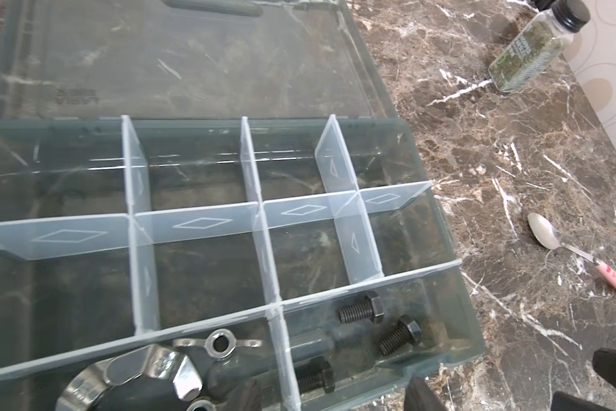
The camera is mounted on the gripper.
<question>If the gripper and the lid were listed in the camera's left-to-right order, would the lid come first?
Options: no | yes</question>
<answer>yes</answer>
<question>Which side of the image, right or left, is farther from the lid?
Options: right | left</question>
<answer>right</answer>
